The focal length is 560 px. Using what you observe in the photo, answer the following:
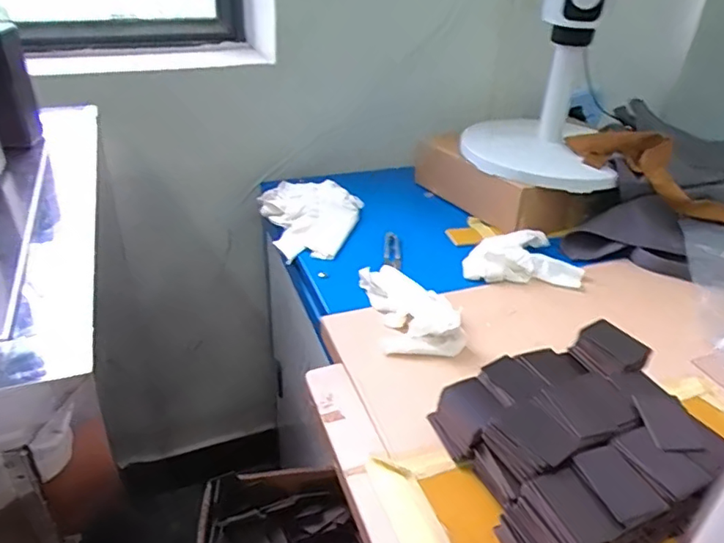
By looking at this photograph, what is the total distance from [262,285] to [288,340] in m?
0.143

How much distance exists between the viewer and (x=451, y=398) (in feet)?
1.660

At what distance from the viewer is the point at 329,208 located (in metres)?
0.890

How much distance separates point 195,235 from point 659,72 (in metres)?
1.101

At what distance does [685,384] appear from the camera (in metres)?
0.595

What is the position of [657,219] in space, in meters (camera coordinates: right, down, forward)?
(0.428, -0.076, 0.812)

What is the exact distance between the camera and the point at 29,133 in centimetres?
65.3

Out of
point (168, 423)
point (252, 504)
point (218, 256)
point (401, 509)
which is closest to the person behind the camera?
point (401, 509)

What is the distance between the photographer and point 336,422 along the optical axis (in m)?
0.541

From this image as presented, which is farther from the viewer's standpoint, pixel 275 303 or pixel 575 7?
pixel 275 303

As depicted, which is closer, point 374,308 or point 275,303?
point 374,308

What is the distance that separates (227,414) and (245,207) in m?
0.531

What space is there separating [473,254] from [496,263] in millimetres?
39

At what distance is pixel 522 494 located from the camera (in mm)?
409

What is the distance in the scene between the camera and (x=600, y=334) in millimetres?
522

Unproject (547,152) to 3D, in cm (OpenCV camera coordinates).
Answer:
(29.7, -19.0, 89.9)

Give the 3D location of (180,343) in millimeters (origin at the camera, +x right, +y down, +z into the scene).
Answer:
(-360, 142, 1110)

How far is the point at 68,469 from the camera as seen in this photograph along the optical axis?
1.658ft

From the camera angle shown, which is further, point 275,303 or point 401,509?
point 275,303

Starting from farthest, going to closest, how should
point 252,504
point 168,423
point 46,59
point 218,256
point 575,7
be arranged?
point 168,423 > point 218,256 > point 46,59 > point 575,7 > point 252,504

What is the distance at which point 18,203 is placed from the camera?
0.501 metres

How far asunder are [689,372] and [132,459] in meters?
1.115

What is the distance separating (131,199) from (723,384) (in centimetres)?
84.6
